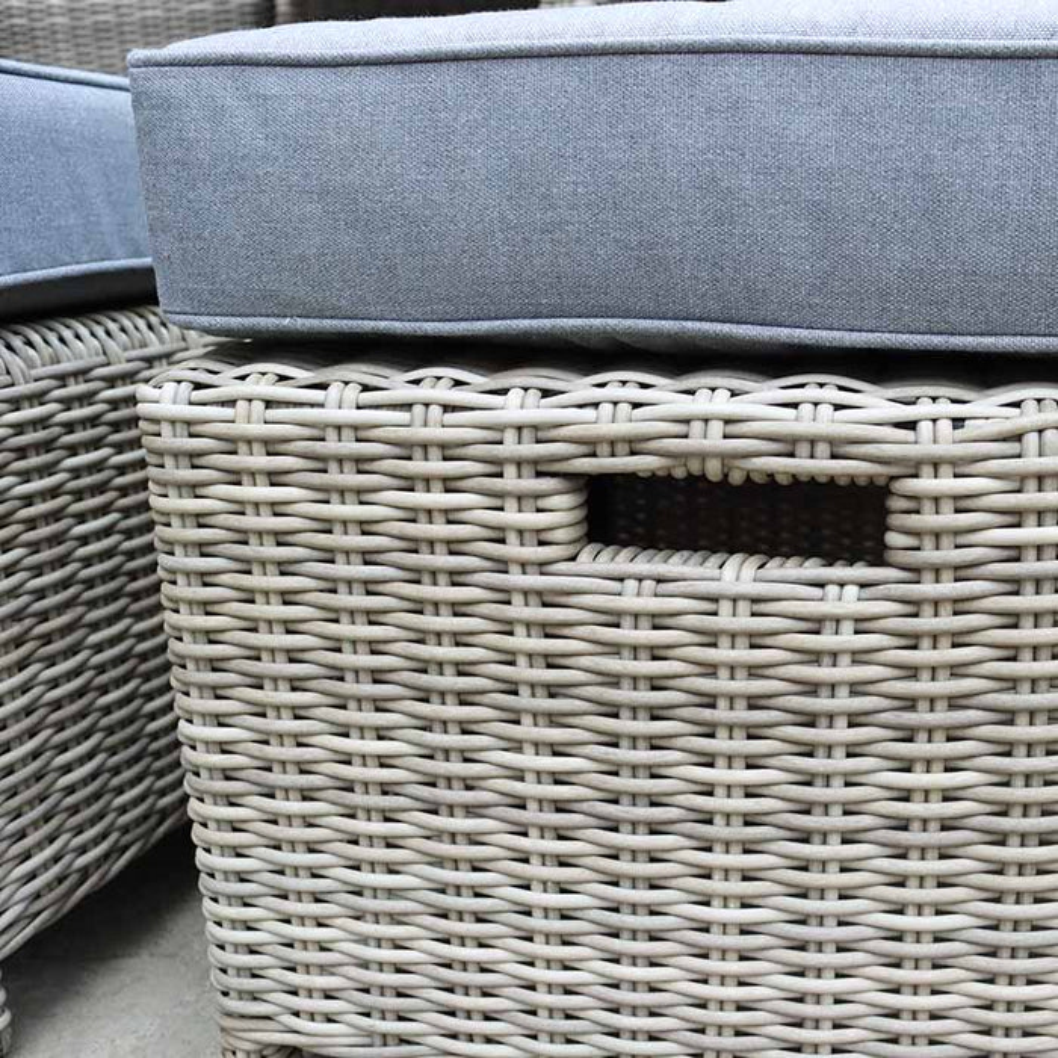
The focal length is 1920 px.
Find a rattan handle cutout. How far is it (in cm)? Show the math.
Position in the image: (739, 517)
Opposite edges: (588, 508), (884, 526)
Span in pixels = sqrt((884 - 588)^2 + (526 - 508)^2) = 297 px
Actual span ≈ 12.0 cm
Depth = focal length * actual span / span in pixels = 1920 * 12.0 / 297 = 77.6 cm
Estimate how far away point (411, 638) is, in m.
0.56
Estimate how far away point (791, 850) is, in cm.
54.6
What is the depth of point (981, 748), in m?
0.53
